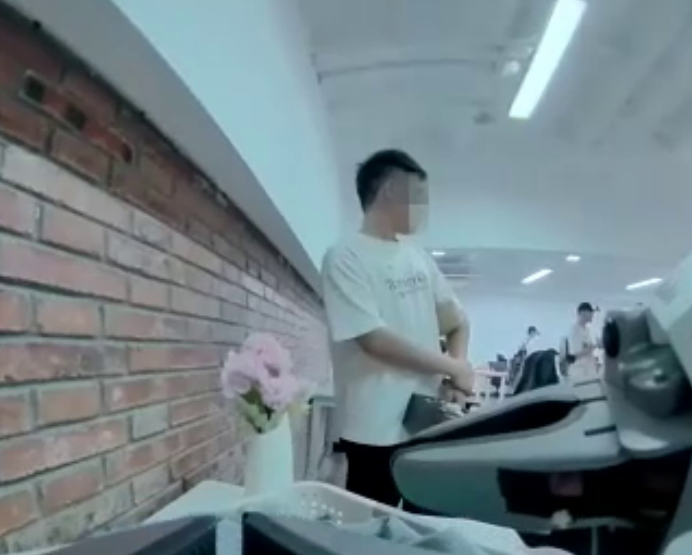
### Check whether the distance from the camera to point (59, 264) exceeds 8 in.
yep

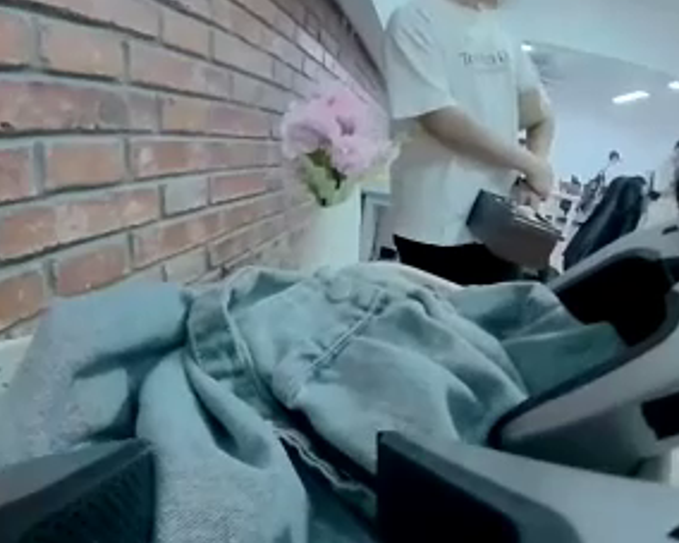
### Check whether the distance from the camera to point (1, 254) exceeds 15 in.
nope

